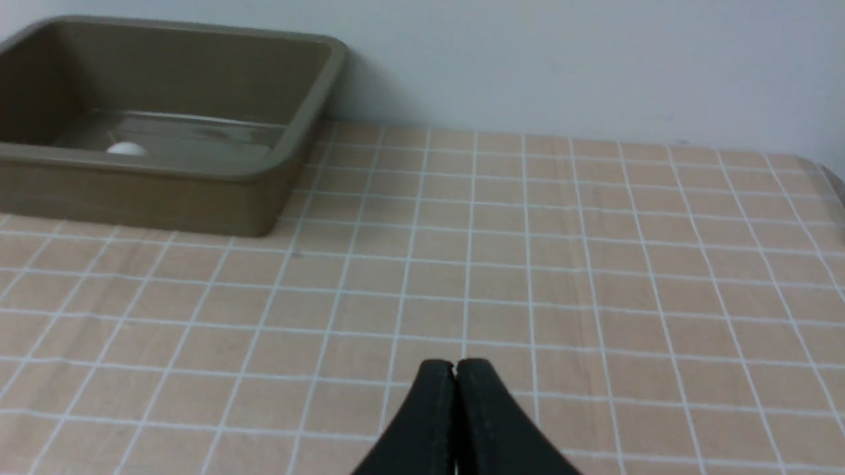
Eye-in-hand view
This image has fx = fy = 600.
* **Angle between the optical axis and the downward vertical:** 48°
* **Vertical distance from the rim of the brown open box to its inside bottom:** 8.9 centimeters
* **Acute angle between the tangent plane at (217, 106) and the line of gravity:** 5°
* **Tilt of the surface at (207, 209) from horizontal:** 73°
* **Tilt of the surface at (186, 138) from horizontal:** 1°
